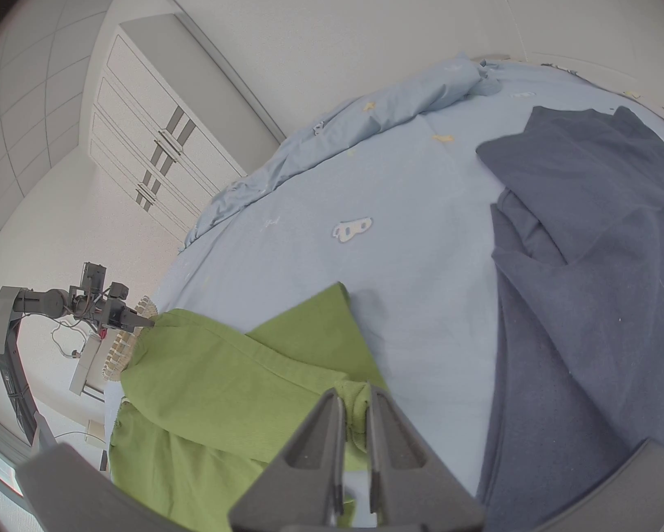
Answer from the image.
For point (188, 244) and point (450, 330), which is farther from the camera? Reply in plain English.
Answer:
Of point (188, 244) and point (450, 330), the one with the larger depth is point (188, 244).
is point (254, 303) further away than 40cm from cam
True or false?
Answer:
False.
Which object has the greater depth, point (421, 204) or point (506, 413)? Reply in plain English.
Answer:
Of point (421, 204) and point (506, 413), the more remote from the camera is point (421, 204).
Is point (154, 264) in excess of 450cm from the lens? True or false?
Answer:
False.
I need the actual distance from point (293, 122) to point (450, 330), not the on-screen one. Report lengths in cm. Roughly is fine. Reply in plain English.
Answer:
The segment joining point (293, 122) and point (450, 330) has a length of 177cm.
How far is point (293, 122) from where the picture was taken (cm)? Roughly is fine. Reply in plain English.
Answer:
Point (293, 122) appears at a camera distance of 143cm.
Please estimate how far point (154, 264) lies from point (254, 303). Report lengths in cm. Roughly is fine. Reply in plain English.
Answer:
The vector from point (154, 264) to point (254, 303) has a length of 302cm.
